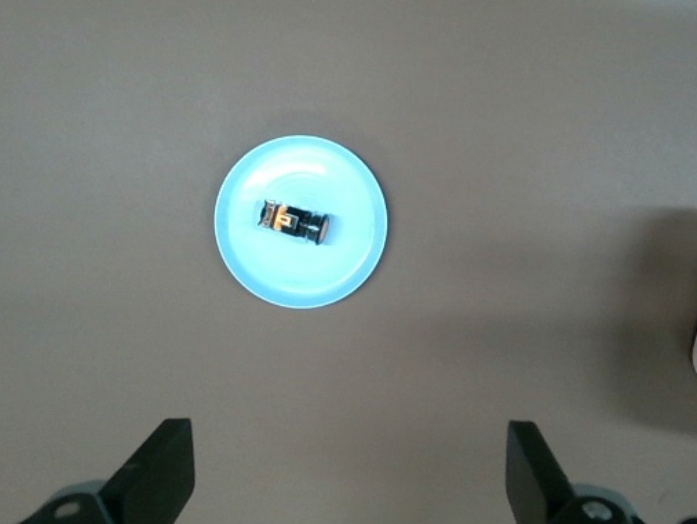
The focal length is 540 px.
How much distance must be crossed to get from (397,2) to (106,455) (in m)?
0.606

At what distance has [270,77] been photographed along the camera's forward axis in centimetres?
57.8

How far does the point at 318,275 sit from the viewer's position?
596mm

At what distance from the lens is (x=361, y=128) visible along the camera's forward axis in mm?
580

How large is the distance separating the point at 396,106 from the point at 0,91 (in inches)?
16.85

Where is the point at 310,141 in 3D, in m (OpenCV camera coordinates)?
(-0.040, -0.129, 0.570)

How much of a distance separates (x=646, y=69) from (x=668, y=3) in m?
0.074

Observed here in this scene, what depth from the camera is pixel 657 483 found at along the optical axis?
611mm

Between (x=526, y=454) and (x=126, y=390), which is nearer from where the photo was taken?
(x=526, y=454)

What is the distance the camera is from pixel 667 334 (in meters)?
0.590

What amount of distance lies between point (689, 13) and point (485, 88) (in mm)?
238

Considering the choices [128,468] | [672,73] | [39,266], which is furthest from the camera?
[39,266]

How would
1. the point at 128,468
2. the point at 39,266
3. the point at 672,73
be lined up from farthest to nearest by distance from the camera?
1. the point at 39,266
2. the point at 672,73
3. the point at 128,468

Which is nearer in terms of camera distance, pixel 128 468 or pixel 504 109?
pixel 128 468

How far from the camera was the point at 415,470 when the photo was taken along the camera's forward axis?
623 mm

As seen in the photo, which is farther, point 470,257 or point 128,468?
point 470,257

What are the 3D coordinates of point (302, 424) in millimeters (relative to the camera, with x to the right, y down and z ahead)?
(-52, 186, 622)

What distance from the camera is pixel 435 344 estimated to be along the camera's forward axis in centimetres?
60.4

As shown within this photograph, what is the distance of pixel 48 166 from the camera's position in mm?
601

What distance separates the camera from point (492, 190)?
0.581m

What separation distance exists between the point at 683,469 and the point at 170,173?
0.684m

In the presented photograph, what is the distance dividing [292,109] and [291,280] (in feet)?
0.613

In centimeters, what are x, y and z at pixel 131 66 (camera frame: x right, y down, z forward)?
(-23.3, -21.1, 58.3)
